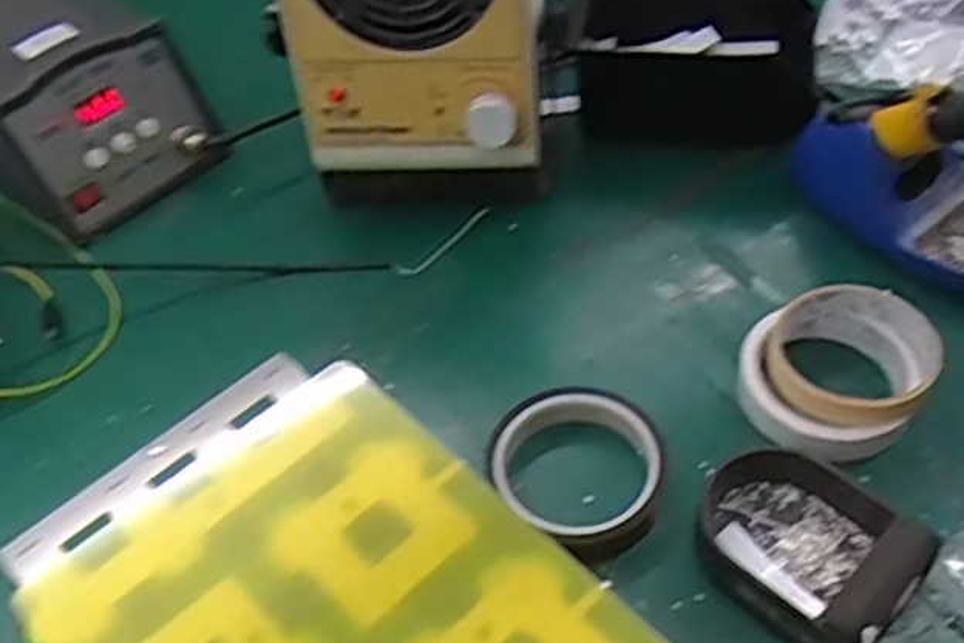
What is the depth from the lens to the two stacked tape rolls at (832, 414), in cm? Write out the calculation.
Edge pixels: (737, 374), (940, 373)
True size across the line of sight ~ 10.9 cm
Size in pixels = sqrt((940 - 737)**2 + (374 - 373)**2) = 203 px
Focal length ~ 950 px
Depth = focal length * true size / size in pixels = 950 * 10.9 / 203 = 51.0 cm
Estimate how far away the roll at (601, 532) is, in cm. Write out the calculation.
Edge pixels: (487, 476), (664, 476)
True size across the line of sight ~ 9.1 cm
Size in pixels = 664 - 487 = 177 px
Depth = focal length * true size / size in pixels = 950 * 9.1 / 177 = 48.8 cm
